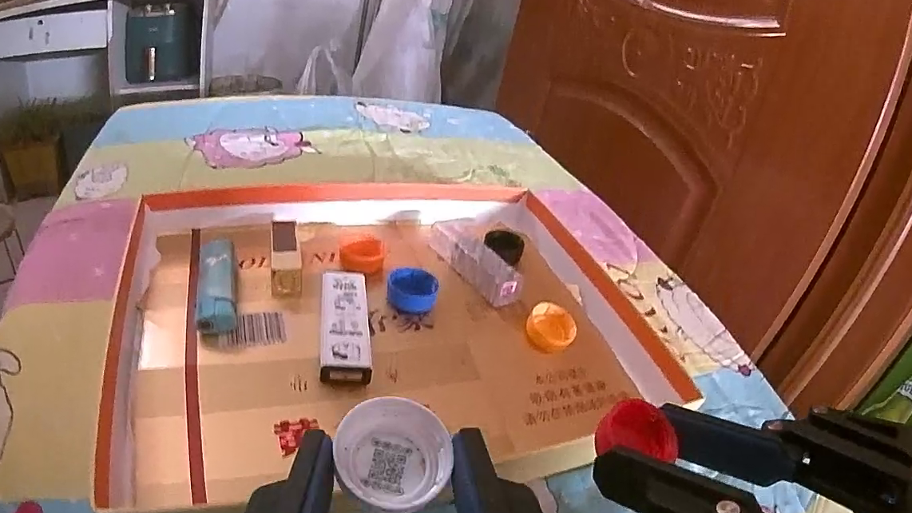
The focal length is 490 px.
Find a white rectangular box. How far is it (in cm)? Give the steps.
Location: (345, 325)
Edges: (319, 328), (370, 328)
Size in pixels = 370 - 319 = 51 px
Physical size ≈ 2.6 cm
Depth = focal length × physical size / size in pixels = 490 × 2.6 / 51 = 25.0 cm
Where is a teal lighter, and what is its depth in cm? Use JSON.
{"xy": [217, 282], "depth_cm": 26.1}
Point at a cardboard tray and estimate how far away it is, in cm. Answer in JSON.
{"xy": [116, 349], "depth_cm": 20.5}
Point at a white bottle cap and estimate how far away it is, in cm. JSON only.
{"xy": [392, 455], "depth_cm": 12.5}
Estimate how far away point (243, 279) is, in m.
0.285
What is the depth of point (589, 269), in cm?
32.3
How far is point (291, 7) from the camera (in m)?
1.672
